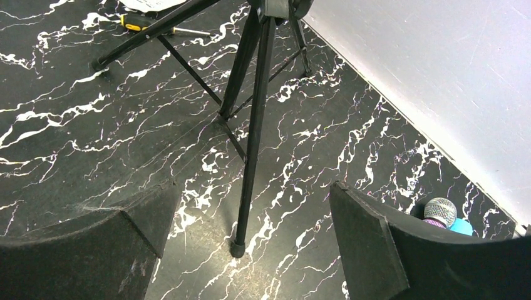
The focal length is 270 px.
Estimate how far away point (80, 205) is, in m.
0.351
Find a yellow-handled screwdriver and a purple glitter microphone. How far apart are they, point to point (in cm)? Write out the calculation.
Yellow-handled screwdriver: at (134, 24), depth: about 45.0 cm
Purple glitter microphone: at (440, 211), depth: about 47.3 cm
Difference across the image: about 61.5 cm
Depth difference = 47.3 - 45.0 = 2.3 cm
Total distance = sqrt(difference across the image^2 + depth difference^2) = sqrt(61.5^2 + 2.3^2) = 61.5 cm
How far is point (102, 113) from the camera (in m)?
0.401
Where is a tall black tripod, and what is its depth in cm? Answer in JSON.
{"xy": [250, 125], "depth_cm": 27.6}
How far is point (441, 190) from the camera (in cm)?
54.4
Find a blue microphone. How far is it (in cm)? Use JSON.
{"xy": [462, 226], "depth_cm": 49.0}
